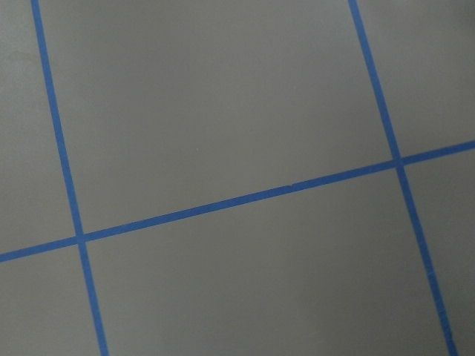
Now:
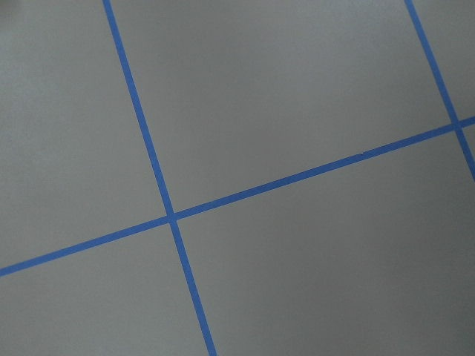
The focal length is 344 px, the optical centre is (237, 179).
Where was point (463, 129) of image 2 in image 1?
[405, 167]
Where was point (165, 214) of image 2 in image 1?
[74, 235]
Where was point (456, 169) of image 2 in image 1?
[393, 210]
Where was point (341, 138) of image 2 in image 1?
[270, 166]
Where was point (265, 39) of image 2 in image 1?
[197, 53]
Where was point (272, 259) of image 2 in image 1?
[183, 292]
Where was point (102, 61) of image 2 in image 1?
[23, 64]
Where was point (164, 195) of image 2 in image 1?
[74, 214]
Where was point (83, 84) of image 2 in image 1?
[1, 88]
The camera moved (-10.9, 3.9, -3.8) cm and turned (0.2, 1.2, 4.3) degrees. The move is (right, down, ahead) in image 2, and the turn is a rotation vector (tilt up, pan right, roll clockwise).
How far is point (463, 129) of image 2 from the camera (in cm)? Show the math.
Match in image 1: (405, 167)
Lens distortion: small
With the camera's turn undone = (405, 167) rotated by (-0.2, -1.2, -4.3) degrees = (395, 156)
Disparity in x = 395 − 463 = -68 px
Pixels from centre = 395 − 237 = 158 px
Depth = (focal length × move right − pixels from centre × move ahead) ÷ disparity = (344 × (-10.9) − 158 × (-3.8)) ÷ (-68) = (-3749.6 − (-600.4)) ÷ (-68) = -3149.2 ÷ (-68) = 46.3 cm
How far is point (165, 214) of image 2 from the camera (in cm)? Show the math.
Match in image 1: (74, 235)
Lens distortion: small
With the camera's turn undone = (74, 235) rotated by (-0.2, -1.2, -4.3) degrees = (70, 249)
Disparity in x = 70 − 165 = -95 px
Pixels from centre = 70 − 237 = -167 px
Depth = (focal length × move right − pixels from centre × move ahead) ÷ disparity = (344 × (-10.9) − (-167) × (-3.8)) ÷ (-95) = (-3749.6 − 634.6) ÷ (-95) = -4384.2 ÷ (-95) = 46.1 cm
